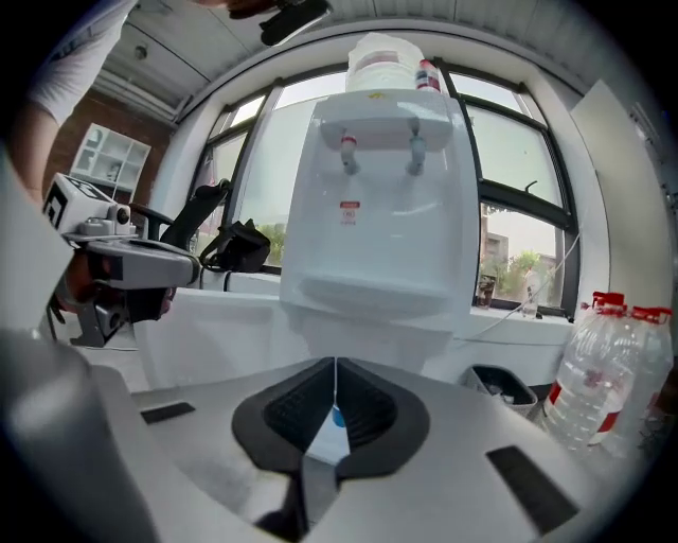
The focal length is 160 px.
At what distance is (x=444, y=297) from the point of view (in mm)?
184

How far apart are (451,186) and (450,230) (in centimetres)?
7.3

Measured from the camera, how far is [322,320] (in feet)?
0.925

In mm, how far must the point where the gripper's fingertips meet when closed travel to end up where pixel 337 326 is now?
174

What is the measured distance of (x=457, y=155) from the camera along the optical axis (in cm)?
18.5

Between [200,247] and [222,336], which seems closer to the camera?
[222,336]

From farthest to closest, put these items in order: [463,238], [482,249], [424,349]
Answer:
[482,249], [424,349], [463,238]

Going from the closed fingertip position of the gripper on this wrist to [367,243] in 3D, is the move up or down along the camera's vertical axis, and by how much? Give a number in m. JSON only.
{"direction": "up", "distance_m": 0.103}

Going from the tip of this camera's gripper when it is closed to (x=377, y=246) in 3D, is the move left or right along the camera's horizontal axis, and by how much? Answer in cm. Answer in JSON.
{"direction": "right", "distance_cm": 7.3}

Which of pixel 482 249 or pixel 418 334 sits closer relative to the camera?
pixel 418 334

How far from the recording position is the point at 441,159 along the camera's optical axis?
0.667 feet

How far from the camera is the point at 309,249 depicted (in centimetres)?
26.3

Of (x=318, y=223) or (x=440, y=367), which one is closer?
(x=318, y=223)

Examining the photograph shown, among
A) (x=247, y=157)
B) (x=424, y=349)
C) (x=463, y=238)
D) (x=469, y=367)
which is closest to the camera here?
(x=463, y=238)

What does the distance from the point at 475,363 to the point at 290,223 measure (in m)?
0.697

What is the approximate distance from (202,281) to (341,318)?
1018 mm

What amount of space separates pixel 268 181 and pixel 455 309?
1389mm

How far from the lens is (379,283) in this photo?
0.620 feet

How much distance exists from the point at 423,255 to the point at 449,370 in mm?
492

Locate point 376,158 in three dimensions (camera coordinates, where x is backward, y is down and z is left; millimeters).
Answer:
(-247, -208, -73)

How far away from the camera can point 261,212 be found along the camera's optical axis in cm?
112.4

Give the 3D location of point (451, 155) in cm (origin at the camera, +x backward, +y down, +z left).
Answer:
(-19.0, -19.3, -18.7)

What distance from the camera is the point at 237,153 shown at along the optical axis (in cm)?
129.6

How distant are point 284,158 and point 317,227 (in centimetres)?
120.2

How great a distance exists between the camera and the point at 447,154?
0.195m

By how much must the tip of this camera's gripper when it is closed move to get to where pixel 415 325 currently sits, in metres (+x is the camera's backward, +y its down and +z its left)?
(-0.093, 0.015, -0.115)

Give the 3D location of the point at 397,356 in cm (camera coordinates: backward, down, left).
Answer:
(-25.2, 14.3, -10.8)
